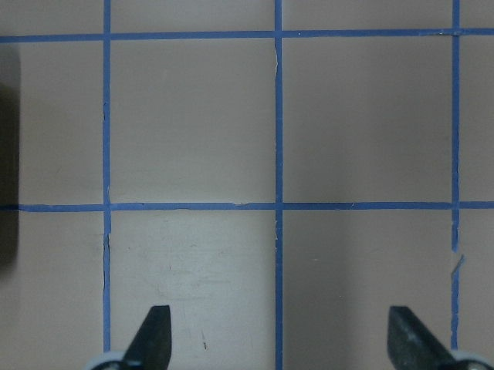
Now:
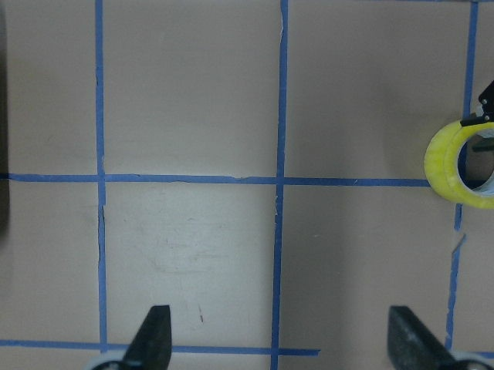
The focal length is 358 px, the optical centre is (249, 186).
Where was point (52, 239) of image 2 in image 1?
[59, 268]
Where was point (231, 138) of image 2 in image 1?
[231, 166]
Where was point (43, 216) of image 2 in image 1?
[50, 245]
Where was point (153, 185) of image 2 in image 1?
[156, 213]
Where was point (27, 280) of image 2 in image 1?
[33, 309]
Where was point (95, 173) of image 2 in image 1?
[101, 202]
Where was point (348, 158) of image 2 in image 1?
[344, 183]
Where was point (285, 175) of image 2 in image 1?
[284, 200]
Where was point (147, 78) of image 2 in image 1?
[151, 112]
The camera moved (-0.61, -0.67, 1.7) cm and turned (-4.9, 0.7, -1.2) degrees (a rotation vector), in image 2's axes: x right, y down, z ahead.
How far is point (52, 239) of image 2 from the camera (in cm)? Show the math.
Same point in image 1: (59, 268)
Lens distortion: small
With the camera's turn undone = (59, 268) rotated by (4.9, -0.7, 1.2) degrees = (55, 233)
Shift in y = 233 - 239 = -6 px, too small to triangulate
Depth ≈ 49.0 cm
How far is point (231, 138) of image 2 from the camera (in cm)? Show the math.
Same point in image 1: (231, 166)
Lens distortion: small
With the camera's turn undone = (231, 166) rotated by (4.9, -0.7, 1.2) degrees = (227, 135)
Shift in x = 227 - 231 = -4 px, too small to triangulate
Depth ≈ 47.5 cm
